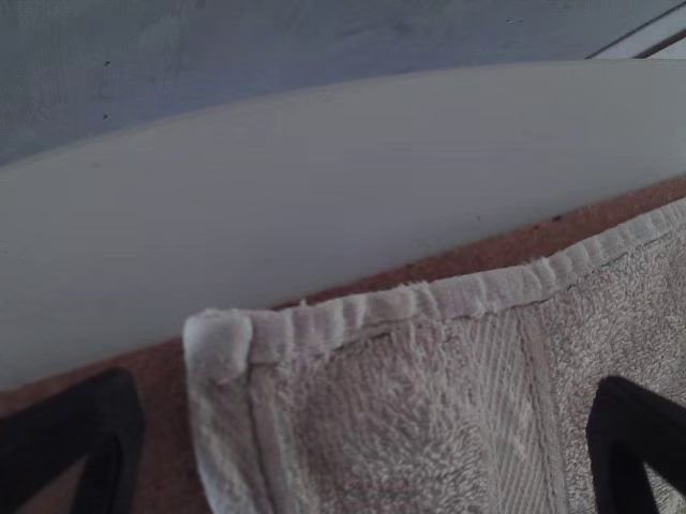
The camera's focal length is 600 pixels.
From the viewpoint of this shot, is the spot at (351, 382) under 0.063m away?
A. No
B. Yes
A

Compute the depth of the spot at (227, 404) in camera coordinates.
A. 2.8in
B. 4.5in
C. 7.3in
B

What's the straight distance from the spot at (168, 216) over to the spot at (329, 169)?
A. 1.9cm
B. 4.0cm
B

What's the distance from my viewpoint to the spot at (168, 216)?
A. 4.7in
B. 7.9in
A

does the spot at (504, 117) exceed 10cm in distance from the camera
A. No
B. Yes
B

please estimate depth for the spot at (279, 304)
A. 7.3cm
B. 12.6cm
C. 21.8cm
B

